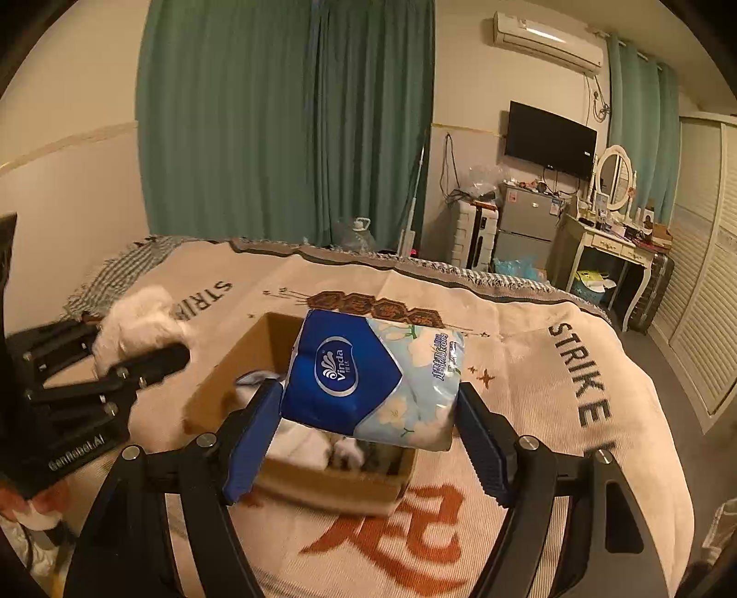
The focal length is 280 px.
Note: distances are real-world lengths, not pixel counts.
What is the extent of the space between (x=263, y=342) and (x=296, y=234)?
1.84m

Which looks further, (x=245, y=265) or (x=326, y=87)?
(x=326, y=87)

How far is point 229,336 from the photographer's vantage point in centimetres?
45.9

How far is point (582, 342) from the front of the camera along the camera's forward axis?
0.35m

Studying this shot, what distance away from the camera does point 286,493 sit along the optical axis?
9.01 inches

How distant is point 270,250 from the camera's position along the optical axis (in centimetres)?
71.9

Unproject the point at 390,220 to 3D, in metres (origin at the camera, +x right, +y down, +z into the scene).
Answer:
(0.192, -0.717, 2.224)

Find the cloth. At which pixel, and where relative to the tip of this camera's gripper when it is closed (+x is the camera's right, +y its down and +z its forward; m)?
(134,322), offset (-0.140, -0.028, -0.002)

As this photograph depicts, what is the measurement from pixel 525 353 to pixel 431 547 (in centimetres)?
32.2

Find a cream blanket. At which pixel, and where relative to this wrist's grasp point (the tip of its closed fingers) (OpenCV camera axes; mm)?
[529,368], offset (242, 53, 240)

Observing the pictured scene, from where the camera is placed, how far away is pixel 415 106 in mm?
1711

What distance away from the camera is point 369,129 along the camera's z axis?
1873mm

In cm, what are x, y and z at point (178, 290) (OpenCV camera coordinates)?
(-39.2, -3.8, 49.5)

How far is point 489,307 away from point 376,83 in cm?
205.7

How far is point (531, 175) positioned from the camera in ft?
5.42

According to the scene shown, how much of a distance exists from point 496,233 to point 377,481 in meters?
1.78

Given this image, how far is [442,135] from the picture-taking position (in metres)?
1.74

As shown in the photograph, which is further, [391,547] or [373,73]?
[373,73]

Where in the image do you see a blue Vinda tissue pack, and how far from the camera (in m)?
[363,376], 0.107 m

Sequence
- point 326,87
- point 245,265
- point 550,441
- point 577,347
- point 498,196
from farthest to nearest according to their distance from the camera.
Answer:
point 326,87 > point 498,196 > point 245,265 > point 577,347 > point 550,441
